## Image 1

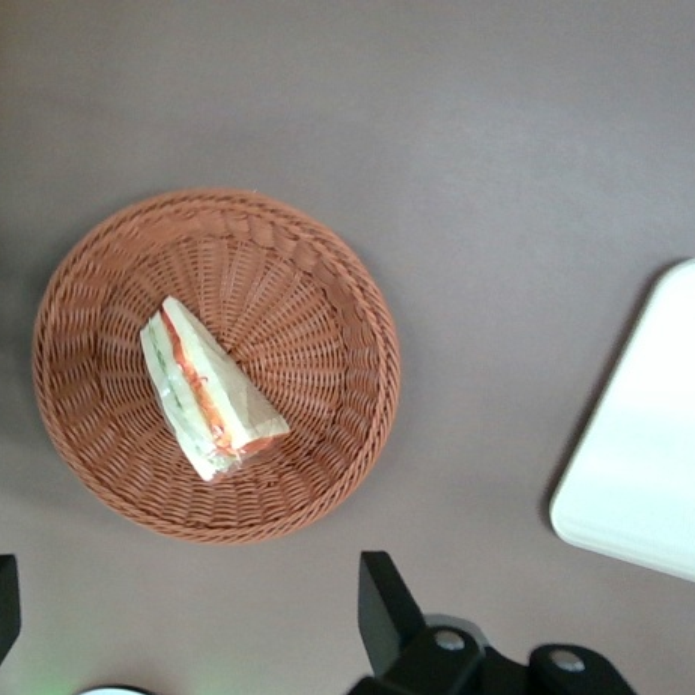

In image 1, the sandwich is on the left.
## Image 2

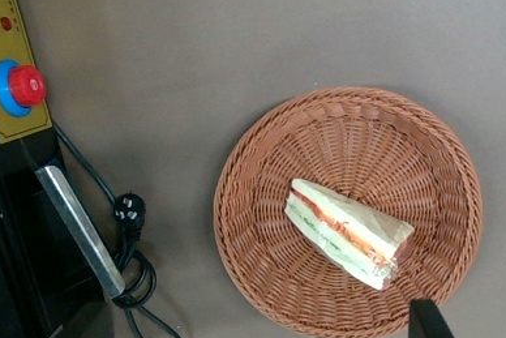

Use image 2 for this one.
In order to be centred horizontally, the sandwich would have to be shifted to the left.
